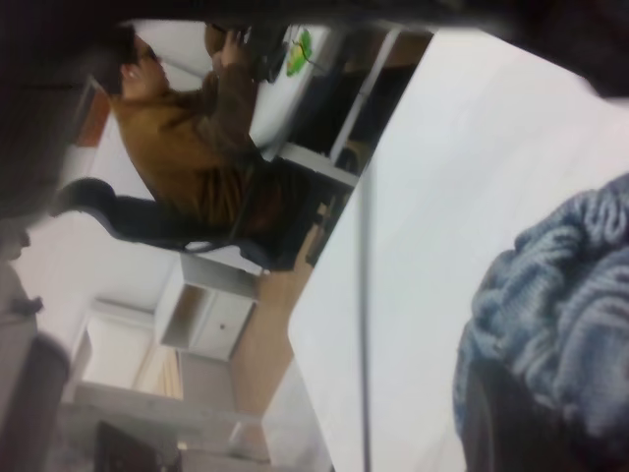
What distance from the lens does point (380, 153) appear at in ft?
2.325

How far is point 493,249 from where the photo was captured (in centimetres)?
49.7

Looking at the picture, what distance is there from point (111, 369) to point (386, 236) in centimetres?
300.4

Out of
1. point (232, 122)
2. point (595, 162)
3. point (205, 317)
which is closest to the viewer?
point (595, 162)

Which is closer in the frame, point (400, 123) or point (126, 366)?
point (400, 123)

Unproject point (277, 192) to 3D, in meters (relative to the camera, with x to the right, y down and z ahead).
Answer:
(-0.102, -0.163, 1.925)

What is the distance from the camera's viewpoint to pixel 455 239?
543 mm

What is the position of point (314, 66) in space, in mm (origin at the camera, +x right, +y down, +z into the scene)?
(12, -420, 1426)

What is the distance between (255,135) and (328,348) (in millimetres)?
1062

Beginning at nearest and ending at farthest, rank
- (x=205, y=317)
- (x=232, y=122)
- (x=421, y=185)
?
(x=421, y=185) → (x=232, y=122) → (x=205, y=317)

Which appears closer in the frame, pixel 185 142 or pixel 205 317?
pixel 185 142

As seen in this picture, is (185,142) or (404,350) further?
(185,142)

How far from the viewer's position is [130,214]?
1.957 metres

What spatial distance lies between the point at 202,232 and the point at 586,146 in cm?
163.4

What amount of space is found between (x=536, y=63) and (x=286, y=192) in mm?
1439

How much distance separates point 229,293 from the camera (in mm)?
3105

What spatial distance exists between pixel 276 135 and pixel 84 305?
2.147m

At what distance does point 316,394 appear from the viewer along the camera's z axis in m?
0.690

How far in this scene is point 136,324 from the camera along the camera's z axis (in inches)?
128.30

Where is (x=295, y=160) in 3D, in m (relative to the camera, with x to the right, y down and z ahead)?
(-0.040, -0.237, 1.726)

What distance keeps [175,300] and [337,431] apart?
2567 mm

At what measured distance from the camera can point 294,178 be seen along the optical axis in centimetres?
192.3

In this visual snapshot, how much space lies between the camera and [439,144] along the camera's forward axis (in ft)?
1.985
